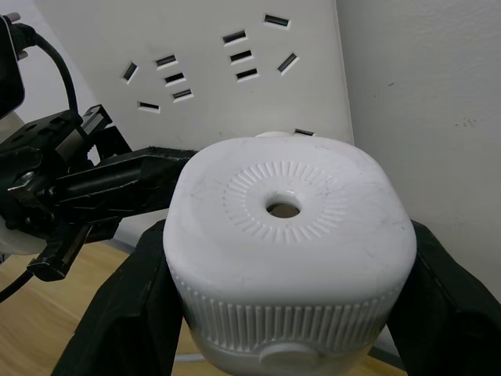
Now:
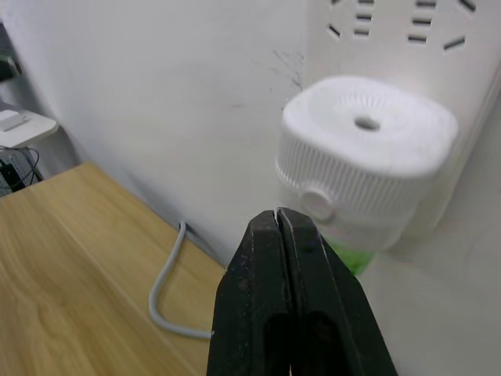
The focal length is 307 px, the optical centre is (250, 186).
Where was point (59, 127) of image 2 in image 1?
hidden
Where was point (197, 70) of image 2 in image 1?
hidden
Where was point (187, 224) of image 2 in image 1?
hidden
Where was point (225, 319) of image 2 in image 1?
on the gripper
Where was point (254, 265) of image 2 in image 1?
on the gripper
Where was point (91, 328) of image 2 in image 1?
out of view
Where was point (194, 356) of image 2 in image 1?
out of view
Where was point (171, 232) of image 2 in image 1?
hidden
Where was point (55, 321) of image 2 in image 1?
out of view
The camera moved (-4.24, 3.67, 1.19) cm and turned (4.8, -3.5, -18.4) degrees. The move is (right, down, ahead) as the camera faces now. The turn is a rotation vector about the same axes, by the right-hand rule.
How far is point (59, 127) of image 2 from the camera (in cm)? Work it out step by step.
Match in image 1: hidden, so can't triangulate
Estimated depth ≈ 77.8 cm
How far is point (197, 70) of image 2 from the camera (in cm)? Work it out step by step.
Match in image 1: hidden, so can't triangulate
Estimated depth ≈ 25.8 cm
